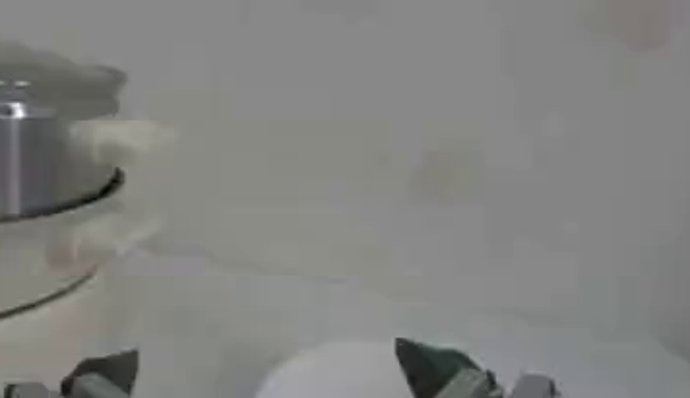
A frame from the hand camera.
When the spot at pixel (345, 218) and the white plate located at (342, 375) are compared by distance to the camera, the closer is the white plate located at (342, 375).
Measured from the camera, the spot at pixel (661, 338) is 29.9 inches away.
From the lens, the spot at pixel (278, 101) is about 27.6 inches away.
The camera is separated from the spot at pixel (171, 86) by 27.5 inches.
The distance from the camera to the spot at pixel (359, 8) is 26.6 inches.
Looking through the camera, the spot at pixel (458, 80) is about 27.3 inches away.
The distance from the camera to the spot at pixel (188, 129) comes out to 28.0 inches.
